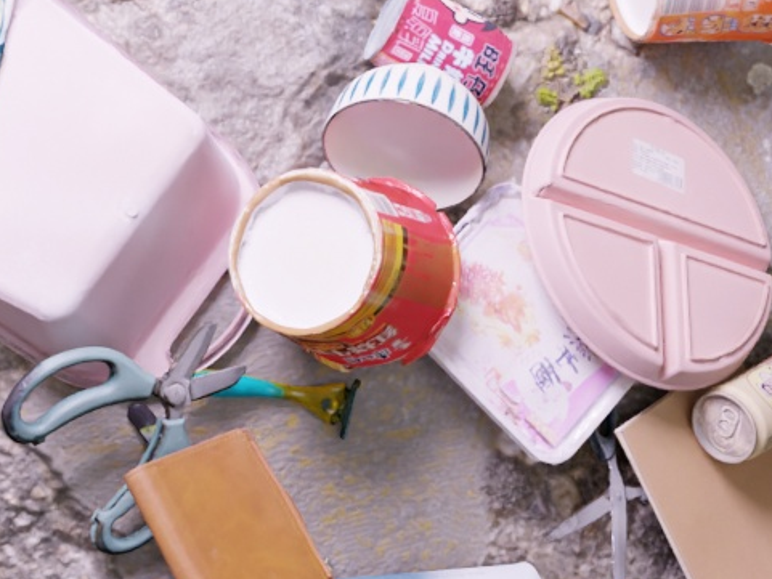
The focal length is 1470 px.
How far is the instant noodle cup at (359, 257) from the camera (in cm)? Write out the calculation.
Edge pixels: (229, 268), (460, 268)
Real size parallel to the image plane ≈ 15.3 cm
Size in the image = 460 - 229 = 231 px
Distance = focal length · real size / size in the image = 1470 · 15.3 / 231 = 97.4 cm
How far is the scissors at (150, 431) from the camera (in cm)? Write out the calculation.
Edge pixels: (213, 325), (103, 551)
Real size parallel to the image plane ≈ 16.3 cm
Size in the image = √((213 - 103)² + (551 - 325)²) = 251 px
Distance = focal length · real size / size in the image = 1470 · 16.3 / 251 = 95.5 cm
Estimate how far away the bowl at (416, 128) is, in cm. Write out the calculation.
Edge pixels: (332, 105), (487, 159)
Real size parallel to the image plane ≈ 11.5 cm
Size in the image = √((487 - 332)² + (159 - 105)²) = 164 px
Distance = focal length · real size / size in the image = 1470 · 11.5 / 164 = 103.1 cm
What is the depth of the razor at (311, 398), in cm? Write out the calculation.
Edge pixels: (212, 393), (344, 436)
Real size parallel to the image plane ≈ 9.6 cm
Size in the image = √((344 - 212)² + (436 - 393)²) = 139 px
Distance = focal length · real size / size in the image = 1470 · 9.6 / 139 = 101.5 cm
